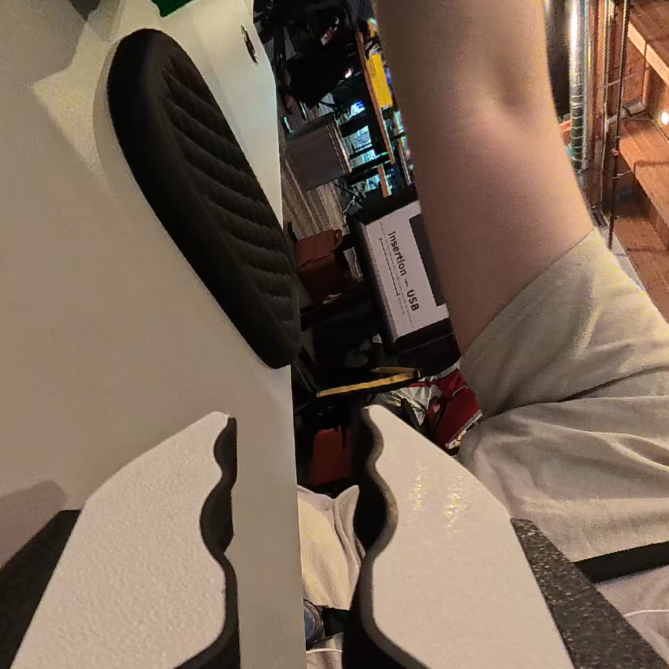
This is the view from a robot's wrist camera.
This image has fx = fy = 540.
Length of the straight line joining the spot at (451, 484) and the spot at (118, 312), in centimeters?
15.1 centimeters
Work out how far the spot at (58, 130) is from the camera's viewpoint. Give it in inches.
8.4 inches
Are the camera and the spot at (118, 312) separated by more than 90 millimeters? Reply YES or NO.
YES
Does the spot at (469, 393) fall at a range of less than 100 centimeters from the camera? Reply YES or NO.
NO
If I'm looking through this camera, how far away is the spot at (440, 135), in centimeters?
38.6 centimeters
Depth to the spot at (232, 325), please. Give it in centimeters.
31.4 centimeters
